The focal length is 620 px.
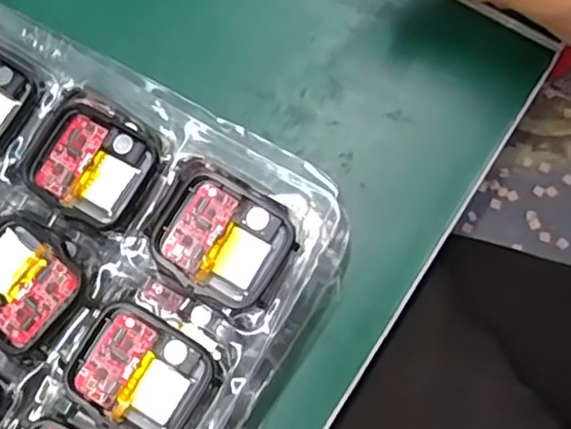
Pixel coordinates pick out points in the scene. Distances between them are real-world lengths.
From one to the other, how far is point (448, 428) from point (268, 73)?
0.727 feet

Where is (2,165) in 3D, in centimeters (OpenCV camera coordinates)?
(-10.3, -1.8, 21.6)

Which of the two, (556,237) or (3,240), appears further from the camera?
(556,237)

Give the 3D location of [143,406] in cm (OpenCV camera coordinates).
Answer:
(-4.8, 6.4, 20.0)

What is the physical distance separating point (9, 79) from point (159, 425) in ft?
0.445

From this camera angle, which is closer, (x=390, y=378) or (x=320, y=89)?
(x=320, y=89)

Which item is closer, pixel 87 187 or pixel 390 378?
pixel 87 187

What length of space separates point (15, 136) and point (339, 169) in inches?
5.58

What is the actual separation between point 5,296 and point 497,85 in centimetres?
24.1

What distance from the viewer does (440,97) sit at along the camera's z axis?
306 mm

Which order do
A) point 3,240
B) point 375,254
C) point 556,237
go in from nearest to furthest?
point 3,240, point 375,254, point 556,237

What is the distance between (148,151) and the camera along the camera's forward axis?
21.8cm

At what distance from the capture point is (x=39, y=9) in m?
0.306

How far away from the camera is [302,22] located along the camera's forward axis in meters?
0.305

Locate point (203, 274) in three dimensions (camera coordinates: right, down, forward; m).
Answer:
(-0.029, 0.021, 0.211)

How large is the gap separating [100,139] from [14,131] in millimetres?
33

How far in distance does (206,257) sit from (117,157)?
0.049 meters

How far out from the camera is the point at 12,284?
8.07 inches

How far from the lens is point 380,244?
28.6 cm

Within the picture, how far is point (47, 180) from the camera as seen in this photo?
217 mm

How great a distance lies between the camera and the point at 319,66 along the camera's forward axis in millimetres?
301

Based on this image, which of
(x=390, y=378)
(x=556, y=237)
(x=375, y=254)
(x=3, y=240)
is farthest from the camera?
(x=556, y=237)

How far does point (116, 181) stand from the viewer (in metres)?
0.217
